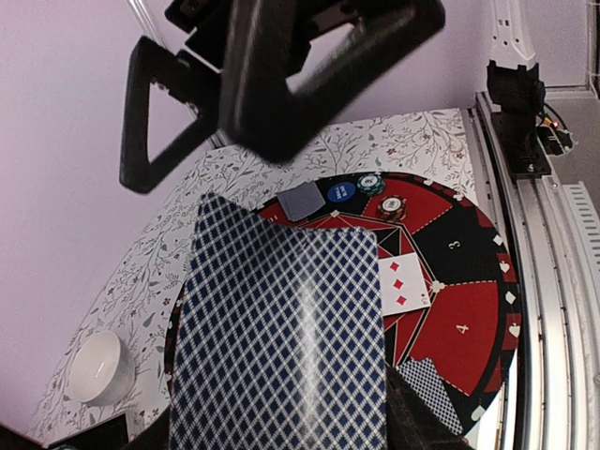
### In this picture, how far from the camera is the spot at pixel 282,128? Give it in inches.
2.3 inches

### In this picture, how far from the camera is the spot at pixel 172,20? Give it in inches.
5.2 inches

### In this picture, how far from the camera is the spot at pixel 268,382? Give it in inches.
2.9 inches

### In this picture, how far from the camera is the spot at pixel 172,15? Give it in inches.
5.1 inches

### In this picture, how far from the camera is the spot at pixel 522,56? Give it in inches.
12.3 inches

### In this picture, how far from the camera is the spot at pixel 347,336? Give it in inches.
3.3 inches

